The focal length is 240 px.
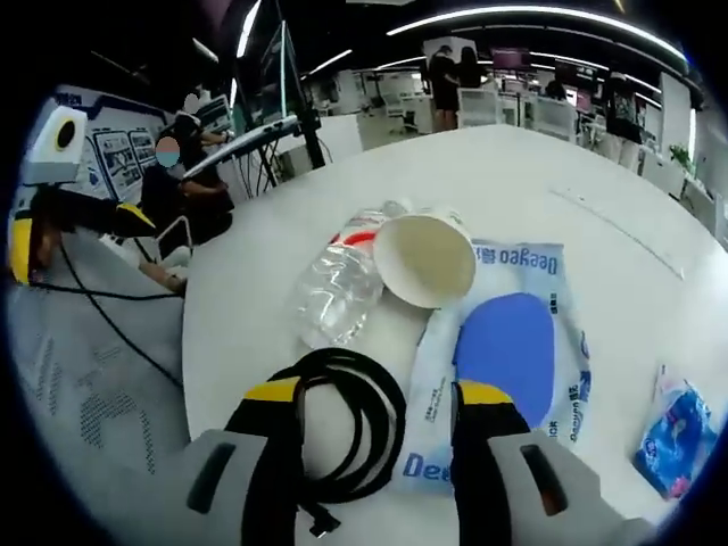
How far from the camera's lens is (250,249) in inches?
12.36

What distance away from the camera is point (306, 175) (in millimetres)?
514

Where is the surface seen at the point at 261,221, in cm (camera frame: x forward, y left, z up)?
(37.9, 20.0, 9.9)

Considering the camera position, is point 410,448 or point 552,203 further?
point 552,203

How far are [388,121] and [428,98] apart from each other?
1343 mm

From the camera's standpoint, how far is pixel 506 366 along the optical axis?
0.13 metres

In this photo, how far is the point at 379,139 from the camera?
3.69 m

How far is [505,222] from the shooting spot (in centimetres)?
26.1

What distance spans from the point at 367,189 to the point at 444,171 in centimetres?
14.9

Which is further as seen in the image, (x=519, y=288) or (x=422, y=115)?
(x=422, y=115)

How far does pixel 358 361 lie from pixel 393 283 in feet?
0.20

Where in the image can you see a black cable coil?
[341,423]

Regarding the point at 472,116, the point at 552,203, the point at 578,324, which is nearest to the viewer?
the point at 578,324

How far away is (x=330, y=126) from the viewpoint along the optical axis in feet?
5.60

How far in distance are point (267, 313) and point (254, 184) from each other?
165.8 cm

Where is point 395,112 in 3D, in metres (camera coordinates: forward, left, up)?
(3.938, -0.386, 3.281)

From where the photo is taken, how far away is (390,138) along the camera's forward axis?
364.6 centimetres

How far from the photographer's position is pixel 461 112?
2.14m
